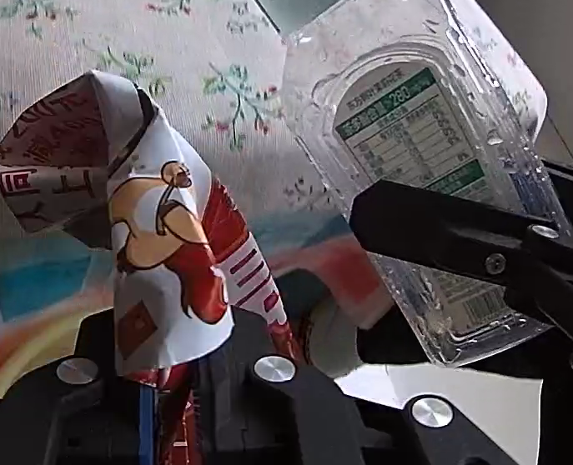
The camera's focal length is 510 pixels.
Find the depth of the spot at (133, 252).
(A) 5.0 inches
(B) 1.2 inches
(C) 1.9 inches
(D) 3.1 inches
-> (D) 3.1 inches
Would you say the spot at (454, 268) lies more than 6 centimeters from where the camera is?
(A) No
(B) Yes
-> (B) Yes
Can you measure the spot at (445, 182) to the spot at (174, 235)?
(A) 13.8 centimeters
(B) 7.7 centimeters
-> (B) 7.7 centimeters
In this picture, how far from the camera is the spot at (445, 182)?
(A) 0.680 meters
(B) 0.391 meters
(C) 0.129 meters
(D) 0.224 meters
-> (C) 0.129 meters
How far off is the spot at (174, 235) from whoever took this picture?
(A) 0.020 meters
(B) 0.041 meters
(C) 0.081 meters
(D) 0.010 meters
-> (C) 0.081 meters
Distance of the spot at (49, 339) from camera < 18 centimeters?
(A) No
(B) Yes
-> (A) No
